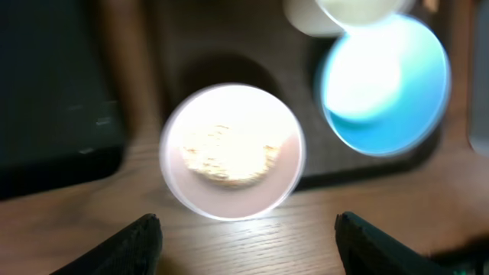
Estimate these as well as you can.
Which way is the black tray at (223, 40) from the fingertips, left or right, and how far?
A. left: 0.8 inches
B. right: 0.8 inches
A
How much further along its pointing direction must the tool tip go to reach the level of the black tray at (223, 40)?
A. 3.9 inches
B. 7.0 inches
B
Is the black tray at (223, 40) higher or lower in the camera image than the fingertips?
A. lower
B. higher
B
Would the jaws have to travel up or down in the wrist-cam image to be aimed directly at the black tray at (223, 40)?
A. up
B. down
A
